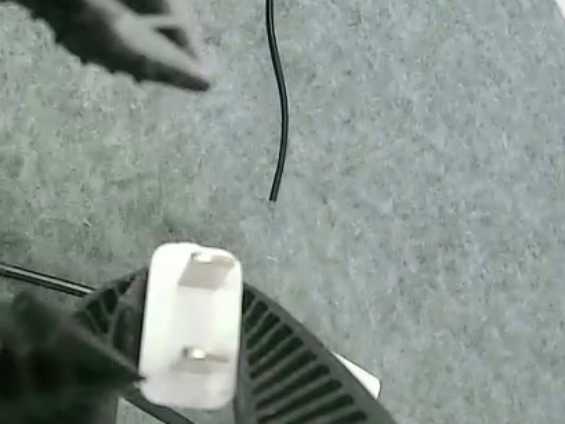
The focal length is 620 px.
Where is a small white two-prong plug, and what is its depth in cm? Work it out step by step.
Position in the image: (191, 343)
Edges: (142, 321), (240, 330)
Apparent span = sqrt((240 - 142)^2 + (330 - 321)^2) = 98 px
True span: about 1.6 cm
Depth = focal length * true span / apparent span = 620 * 1.6 / 98 = 10.1 cm
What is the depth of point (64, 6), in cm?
6.7
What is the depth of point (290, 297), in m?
0.31
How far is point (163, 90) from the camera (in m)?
0.30
